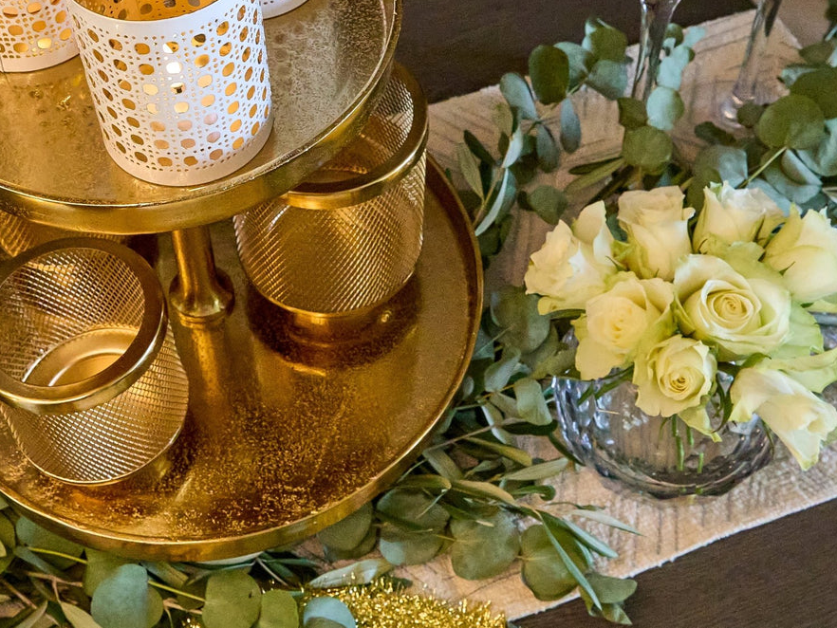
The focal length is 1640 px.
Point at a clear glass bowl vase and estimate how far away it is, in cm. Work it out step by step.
Location: (654, 444)
Edge pixels: (559, 416), (754, 471)
Span in the image = √((754 - 559)² + (471 - 416)²) = 203 px
Physical span ≈ 11.4 cm
Distance from the camera = focal length · physical span / span in the image = 1640 · 11.4 / 203 = 92.1 cm
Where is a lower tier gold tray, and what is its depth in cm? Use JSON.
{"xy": [246, 403], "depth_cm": 91.8}
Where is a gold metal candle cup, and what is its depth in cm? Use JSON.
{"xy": [172, 35], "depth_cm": 72.0}
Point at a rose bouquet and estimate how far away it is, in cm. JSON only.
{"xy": [705, 307], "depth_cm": 80.4}
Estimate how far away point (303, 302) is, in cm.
93.9
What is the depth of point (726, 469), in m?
0.918
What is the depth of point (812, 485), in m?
0.918
